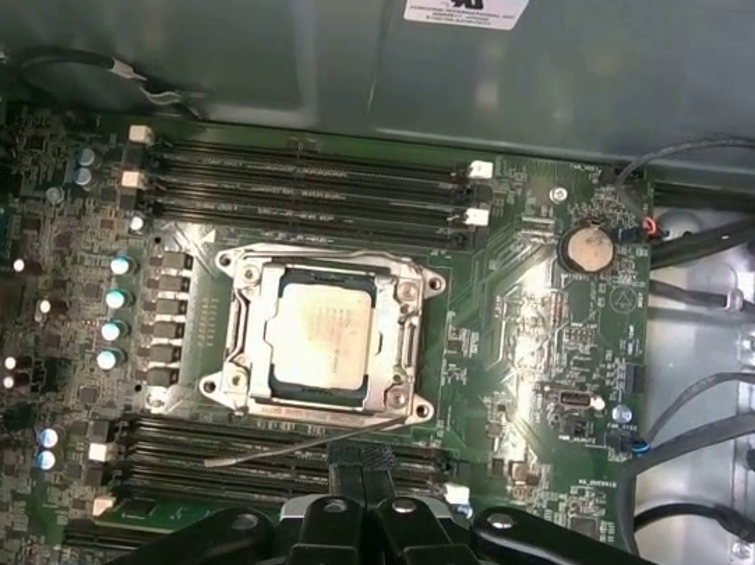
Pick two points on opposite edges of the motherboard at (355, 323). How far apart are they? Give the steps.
Actual size ≈ 29.2 cm
Edges: (1, 346), (644, 305)
Apparent size = √((644 − 1)² + (346 − 305)²) = 644 px
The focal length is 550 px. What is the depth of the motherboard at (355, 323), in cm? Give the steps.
Distance from the camera = focal length × actual size ÷ apparent size = 550 × 29.2 ÷ 644 = 24.9 cm
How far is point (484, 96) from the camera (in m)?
0.200
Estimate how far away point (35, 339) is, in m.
0.249
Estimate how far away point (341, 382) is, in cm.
23.8
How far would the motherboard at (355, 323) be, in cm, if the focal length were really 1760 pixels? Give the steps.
Distance from the camera = focal length × actual size ÷ apparent size = 1760 × 29.2 ÷ 644 = 79.8 cm
